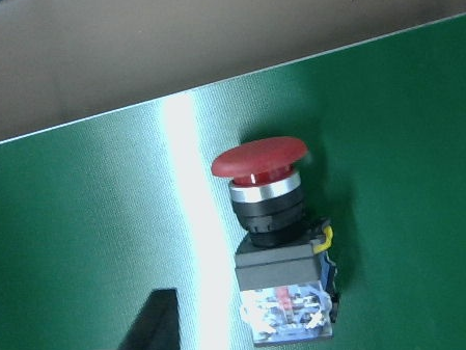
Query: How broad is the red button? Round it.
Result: Close to 2 centimetres.
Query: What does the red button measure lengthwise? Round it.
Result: Looks like 4 centimetres.
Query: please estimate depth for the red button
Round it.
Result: Somewhere near 19 centimetres.
